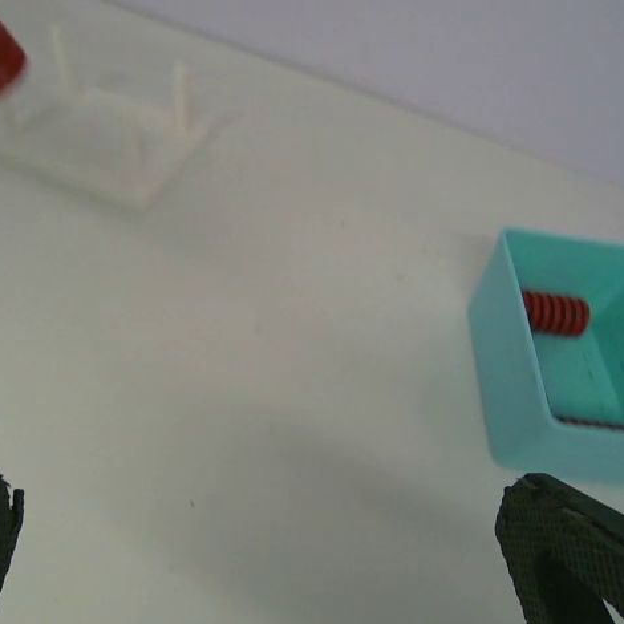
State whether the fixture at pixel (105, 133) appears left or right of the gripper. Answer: Left, judging by the image.
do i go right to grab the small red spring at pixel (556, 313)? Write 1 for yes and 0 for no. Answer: 1
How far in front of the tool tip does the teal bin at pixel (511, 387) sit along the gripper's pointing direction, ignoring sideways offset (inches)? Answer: Roughly 7.2 in.
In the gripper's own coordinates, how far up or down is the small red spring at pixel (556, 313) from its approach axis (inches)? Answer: Move the gripper 3.3 in down.
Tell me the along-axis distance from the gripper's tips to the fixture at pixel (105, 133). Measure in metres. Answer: 0.419 m more.
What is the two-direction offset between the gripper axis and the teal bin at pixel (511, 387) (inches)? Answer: Move 6.0 in to the right and 3.8 in down.
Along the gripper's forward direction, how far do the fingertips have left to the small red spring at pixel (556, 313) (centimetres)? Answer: Estimated 25.4 cm.
